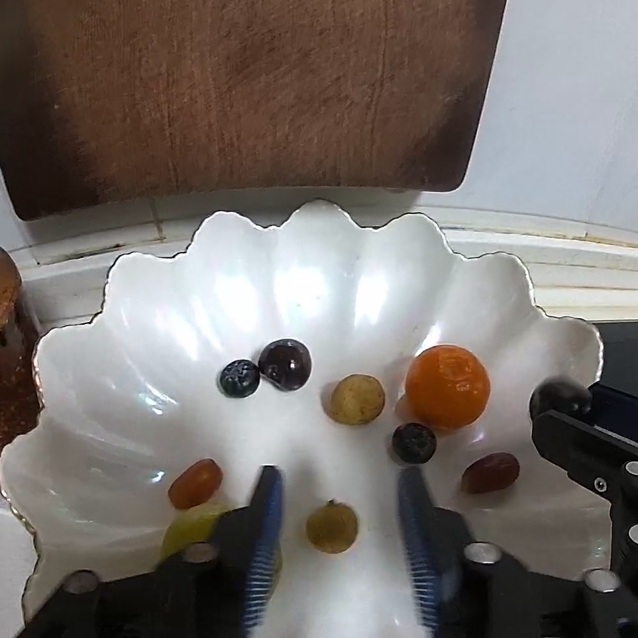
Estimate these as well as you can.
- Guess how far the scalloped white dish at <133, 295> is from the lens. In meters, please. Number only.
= 0.192
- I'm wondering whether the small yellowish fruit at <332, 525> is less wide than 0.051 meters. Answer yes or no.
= Yes
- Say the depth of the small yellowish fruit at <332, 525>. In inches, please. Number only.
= 6.9
